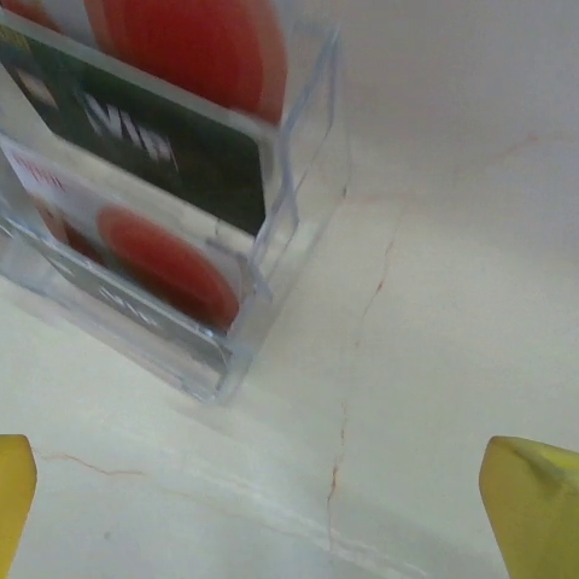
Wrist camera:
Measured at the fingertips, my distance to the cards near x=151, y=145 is 8.2 cm.
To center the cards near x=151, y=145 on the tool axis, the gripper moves 2.8 cm left and 5.0 cm up.
